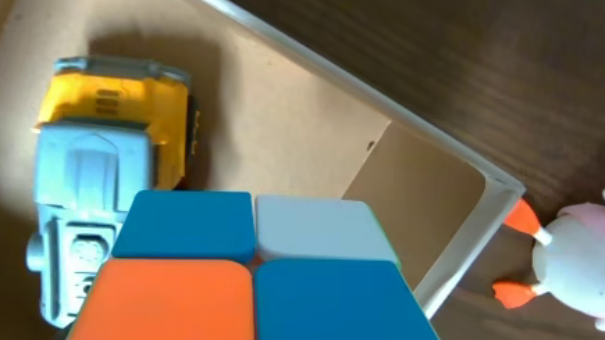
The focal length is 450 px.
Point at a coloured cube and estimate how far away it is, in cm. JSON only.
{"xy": [185, 225], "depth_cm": 8.5}
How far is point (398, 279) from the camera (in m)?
0.07
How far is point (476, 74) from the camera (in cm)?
22.1
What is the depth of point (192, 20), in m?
0.21
